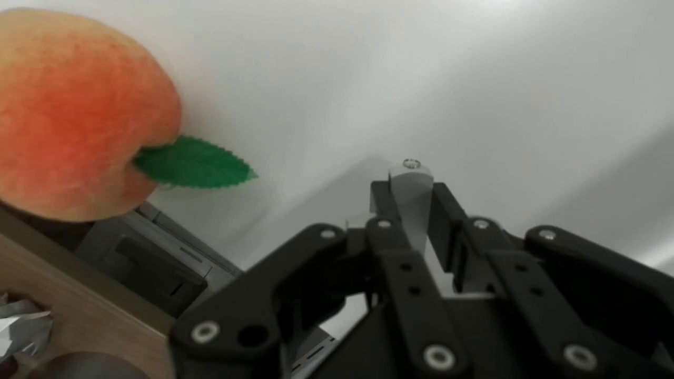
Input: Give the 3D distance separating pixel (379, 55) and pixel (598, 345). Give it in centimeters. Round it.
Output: 13 cm or so.
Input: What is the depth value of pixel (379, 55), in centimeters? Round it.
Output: I'd say 17 cm.
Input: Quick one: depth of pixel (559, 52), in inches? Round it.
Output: 6 in or so.
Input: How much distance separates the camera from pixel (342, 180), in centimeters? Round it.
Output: Estimated at 19 cm.
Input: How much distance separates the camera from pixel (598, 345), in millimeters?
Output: Close to 70 mm.
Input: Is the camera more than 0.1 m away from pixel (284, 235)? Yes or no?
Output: Yes.
